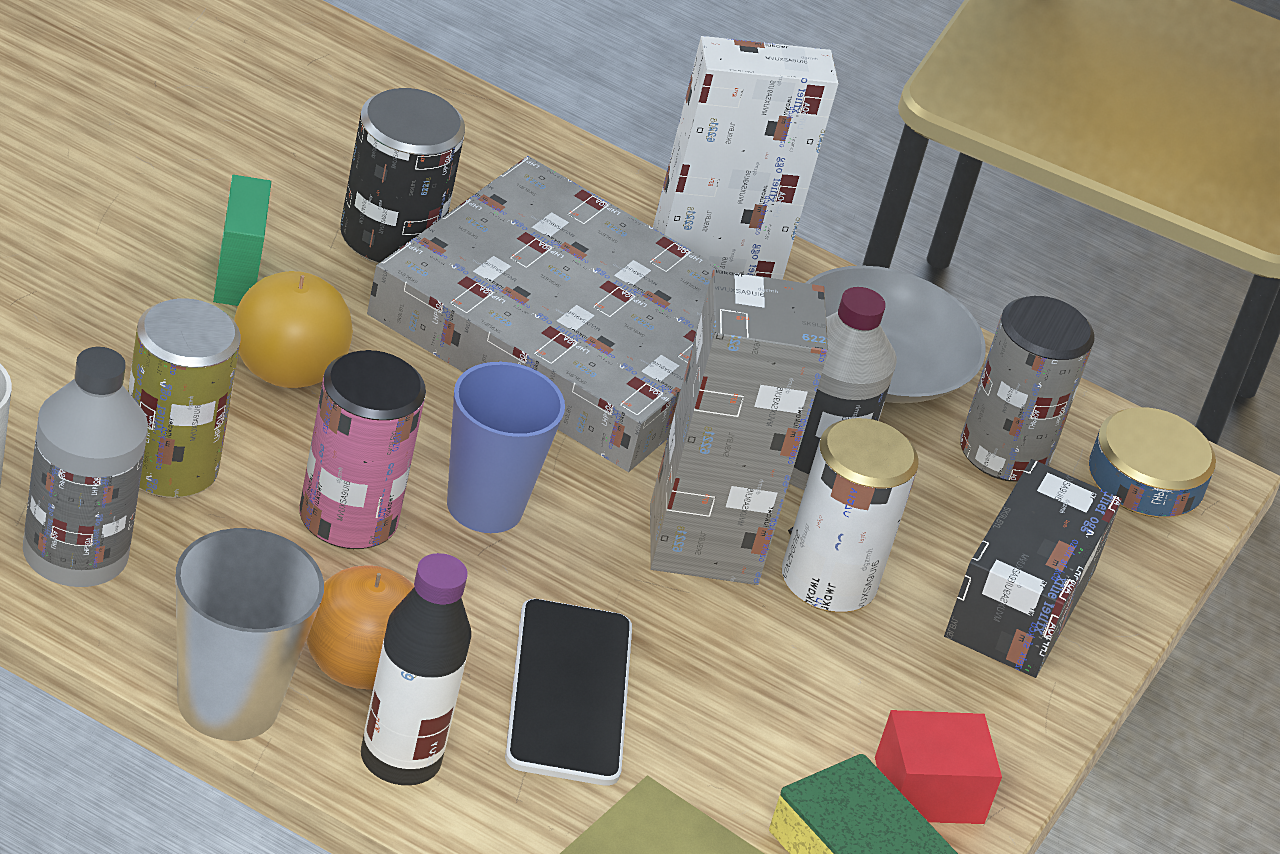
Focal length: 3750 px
Q1. So how far away from us is the phone at (569, 692) in this picture? Reply in plain English.
A1. From where the picture was taken, the phone at (569, 692) is about 2.37 m away.

Q2. How far apart, point to point, are the block at (941, 764) and the phone at (569, 692)? Reply in plain English.
A2. The real-world distance between the block at (941, 764) and the phone at (569, 692) is approximately 0.24 m.

Q3. distance from camera to the block at (941, 764)? Reply in plain English.
A3. The estimated depth of the block at (941, 764) from the camera is 2.34 m.

Q4. Give me the depth of the point at (872, 475). Reply in plain English.
A4. The estimated depth of the point at (872, 475) from the camera is 2.41 m.

Q5. What's the z-distance of the cup at (499, 442) from the camera? Reply in plain English.
A5. The cup at (499, 442) is at a depth of 2.42 m.

Q6. Given the point at (189, 778) and the point at (322, 397), return the one closer to the camera. Reply in plain English.
A6. In this photo, of the point at (189, 778) and the point at (322, 397), the one closer to the camera is the point at (322, 397).

Q7. Please give distance of the point at (685, 484) from the cup at (499, 442). Reply in plain English.
A7. The estimated distance from the cup at (499, 442) to the point at (685, 484) is 0.12 m.

Q8. How far is the point at (872, 475) from the point at (322, 397)? Reply in plain English.
A8. Going straight from the point at (872, 475) to the point at (322, 397) covers 0.36 m.

